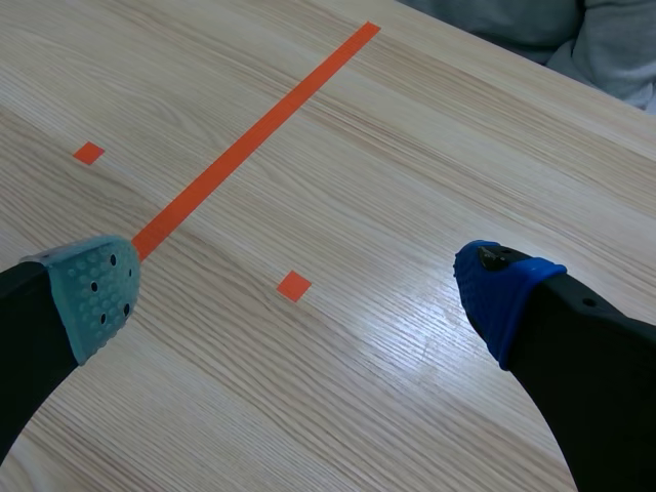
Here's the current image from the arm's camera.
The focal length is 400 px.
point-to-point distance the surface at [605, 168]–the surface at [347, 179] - 270 millimetres.
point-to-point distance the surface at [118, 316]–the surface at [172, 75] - 372 millimetres.
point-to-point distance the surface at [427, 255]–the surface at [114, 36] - 397 millimetres.
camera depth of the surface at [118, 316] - 101 millimetres.
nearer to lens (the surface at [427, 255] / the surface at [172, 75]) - The surface at [427, 255].
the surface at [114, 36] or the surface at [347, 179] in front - The surface at [347, 179].
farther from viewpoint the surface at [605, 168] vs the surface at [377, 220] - The surface at [605, 168].
